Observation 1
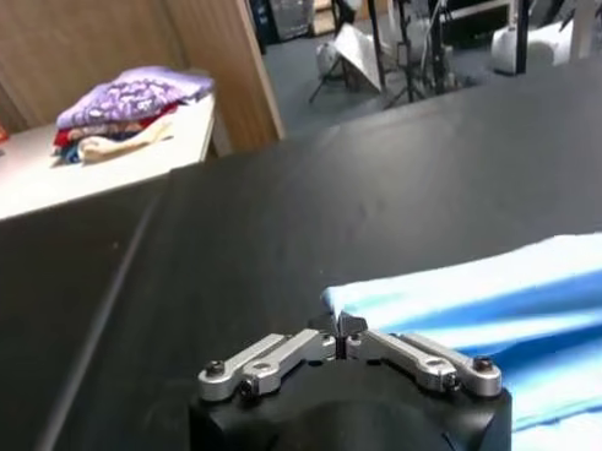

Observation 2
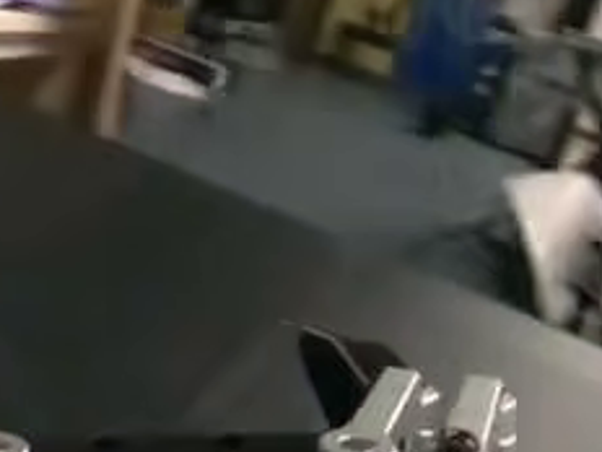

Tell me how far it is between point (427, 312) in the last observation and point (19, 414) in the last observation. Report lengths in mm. Roughly 263mm.
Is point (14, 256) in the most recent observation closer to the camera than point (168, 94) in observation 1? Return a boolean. True
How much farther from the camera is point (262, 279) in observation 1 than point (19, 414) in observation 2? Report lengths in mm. 49mm.
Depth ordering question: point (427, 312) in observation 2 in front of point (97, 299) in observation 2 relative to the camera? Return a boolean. False
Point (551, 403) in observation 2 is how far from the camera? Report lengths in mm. Roughly 443mm.
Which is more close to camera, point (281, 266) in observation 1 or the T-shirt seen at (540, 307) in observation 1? The T-shirt seen at (540, 307) in observation 1.
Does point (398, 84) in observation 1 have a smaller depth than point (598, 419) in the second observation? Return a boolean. False
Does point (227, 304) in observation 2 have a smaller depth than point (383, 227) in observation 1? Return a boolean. False
